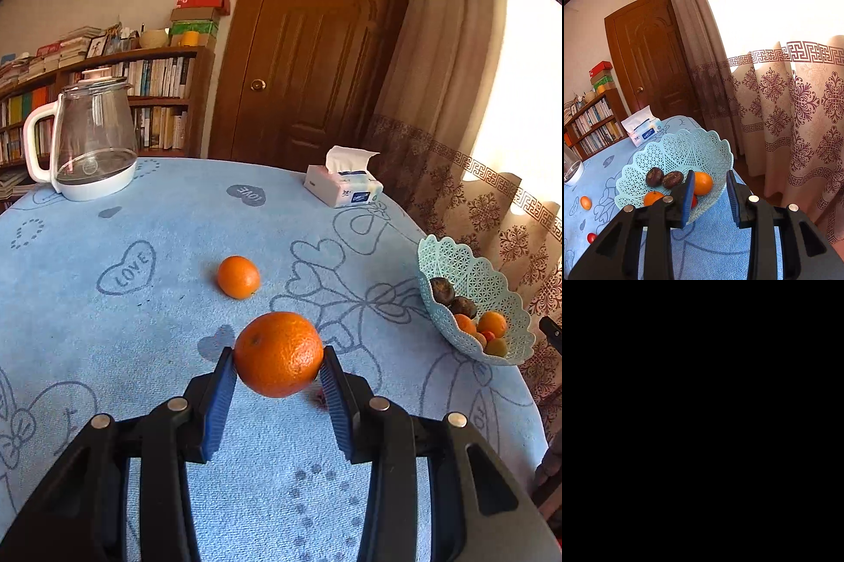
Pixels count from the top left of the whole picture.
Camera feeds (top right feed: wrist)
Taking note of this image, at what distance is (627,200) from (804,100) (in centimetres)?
41.6

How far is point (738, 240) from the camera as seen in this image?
12.1 centimetres

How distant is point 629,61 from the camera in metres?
1.06

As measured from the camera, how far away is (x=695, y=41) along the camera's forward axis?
78.8 centimetres

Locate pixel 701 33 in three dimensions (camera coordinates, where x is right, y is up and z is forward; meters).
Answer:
(-0.027, 0.780, 0.733)

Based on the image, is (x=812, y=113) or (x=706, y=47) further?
(x=706, y=47)

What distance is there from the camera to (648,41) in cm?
100.1

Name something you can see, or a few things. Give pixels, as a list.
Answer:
- small red tomato (592,238)

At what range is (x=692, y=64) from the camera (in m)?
0.96

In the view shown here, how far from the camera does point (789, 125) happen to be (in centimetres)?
50.3

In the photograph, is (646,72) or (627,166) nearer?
(627,166)

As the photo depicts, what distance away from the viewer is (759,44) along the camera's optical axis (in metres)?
0.36

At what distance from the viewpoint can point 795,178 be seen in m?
0.35

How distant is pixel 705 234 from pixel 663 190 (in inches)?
4.67

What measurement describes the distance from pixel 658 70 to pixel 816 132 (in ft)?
4.57

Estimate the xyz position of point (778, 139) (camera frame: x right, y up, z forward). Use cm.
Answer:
(34.6, 0.2, 54.7)

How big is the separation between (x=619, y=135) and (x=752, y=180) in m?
1.34

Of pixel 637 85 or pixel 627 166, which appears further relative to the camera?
pixel 637 85
